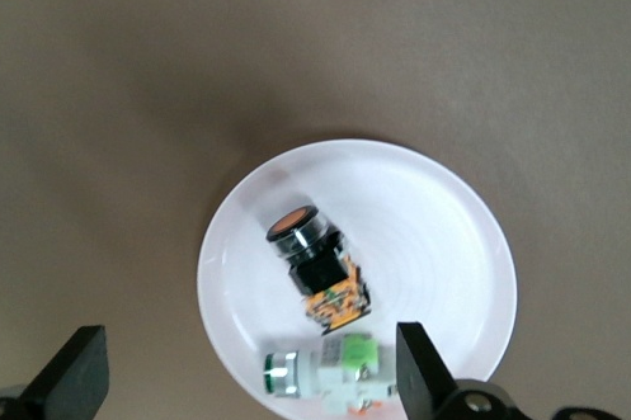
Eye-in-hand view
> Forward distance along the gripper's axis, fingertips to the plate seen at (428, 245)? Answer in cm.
11.9
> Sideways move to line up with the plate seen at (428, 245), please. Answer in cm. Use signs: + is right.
+9.6
